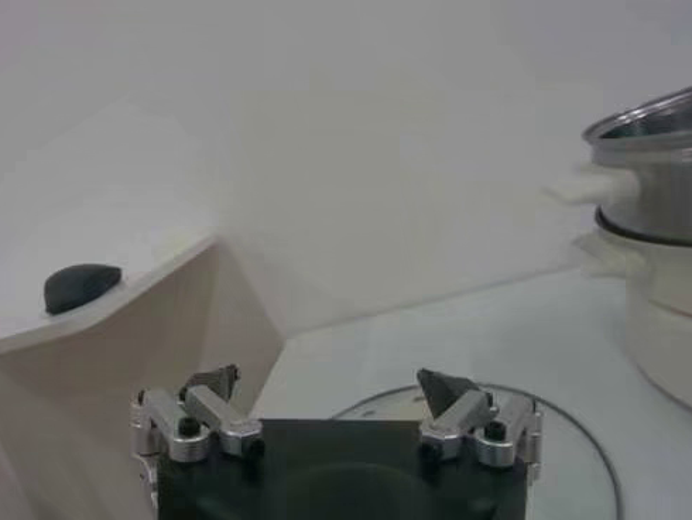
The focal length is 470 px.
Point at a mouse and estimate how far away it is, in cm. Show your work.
Location: (81, 281)
Endpoints: (44, 297), (121, 269)
Apparent span = √((121 - 44)² + (297 - 269)²) = 82 px
Actual span ≈ 8.9 cm
Depth = focal length × actual span / apparent span = 470 × 8.9 / 82 = 51.0 cm
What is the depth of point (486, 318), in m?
0.620
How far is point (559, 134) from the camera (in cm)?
62.8
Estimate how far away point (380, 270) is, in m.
0.730
